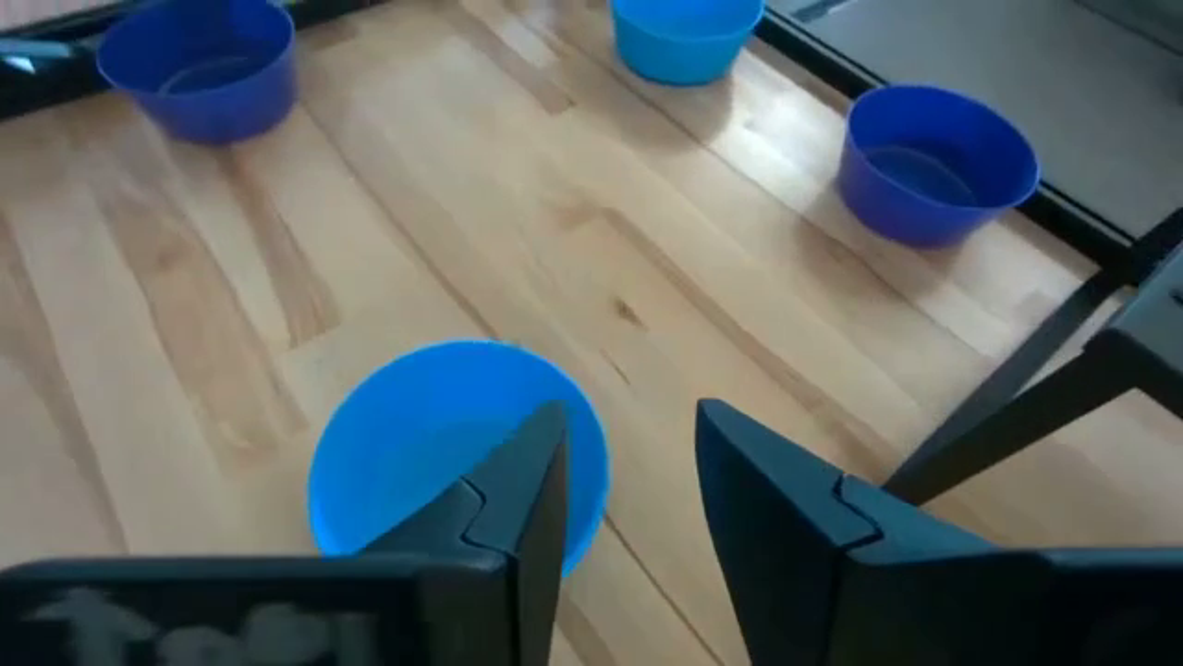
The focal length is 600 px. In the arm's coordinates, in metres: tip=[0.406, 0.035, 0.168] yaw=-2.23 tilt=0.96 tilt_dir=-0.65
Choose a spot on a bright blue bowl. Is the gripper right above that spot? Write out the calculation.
Bright blue bowl: pixel (671, 52)
Spot straight below the gripper: (613, 609)
Offset right in the picture ≈ 0.051 m
Offset up in the picture ≈ 0.368 m
Picture right, in the arm's axes = (cos(yaw), sin(yaw)) = (cos(-2.23), sin(-2.23)) = (-0.612, -0.790)
Picture up, in the arm's axes = (-sin(yaw), cos(yaw)) = (0.790, -0.612)
Move = offset right × picture right + offset up × picture up = 0.051 × (-0.612, -0.790) + 0.368 × (0.790, -0.612) = (0.260, -0.266) m
Goal = tip + move = (0.406, 0.035) + (0.260, -0.266) = (0.666, -0.231) m
Length of the move = √(0.260² + (-0.266)²) = 0.372 m
Lined up (within 0.02 m)? 0.372 ≥ 0.02, so no
